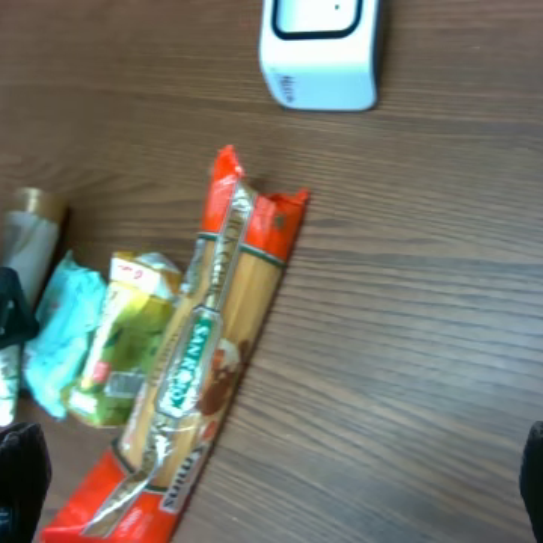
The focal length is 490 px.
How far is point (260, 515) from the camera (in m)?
0.350
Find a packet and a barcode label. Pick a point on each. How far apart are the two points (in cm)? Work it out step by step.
Packet: pixel (144, 278), depth ≈ 37.4 cm
Barcode label: pixel (124, 383), depth ≈ 37.8 cm
Gap across the image ≈ 8.3 cm
Depth gap = 37.8 - 37.4 = 0.4 cm
Straight-line distance = sqrt(gap across the image^2 + depth gap^2) = sqrt(8.3^2 + 0.4^2) = 8.3 cm
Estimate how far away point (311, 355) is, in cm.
36.8
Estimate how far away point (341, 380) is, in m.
0.355
